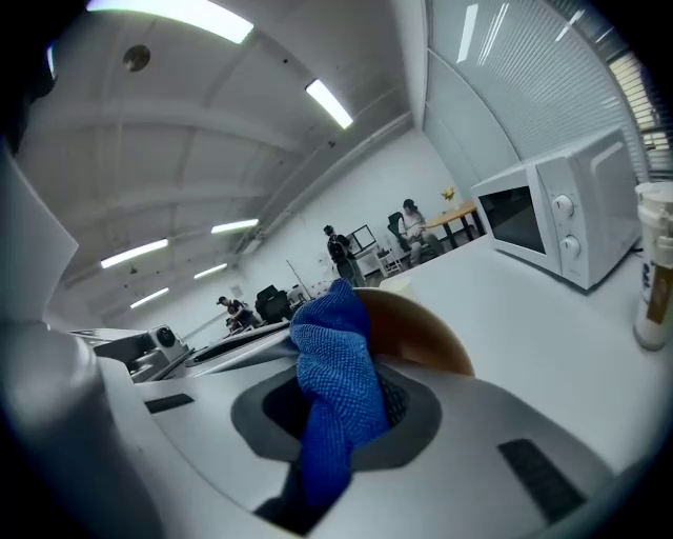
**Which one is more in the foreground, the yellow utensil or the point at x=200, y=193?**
I don't see a yellow utensil.

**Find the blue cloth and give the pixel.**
x=334, y=391

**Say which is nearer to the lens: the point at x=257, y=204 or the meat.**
This photo doesn't show any meat.

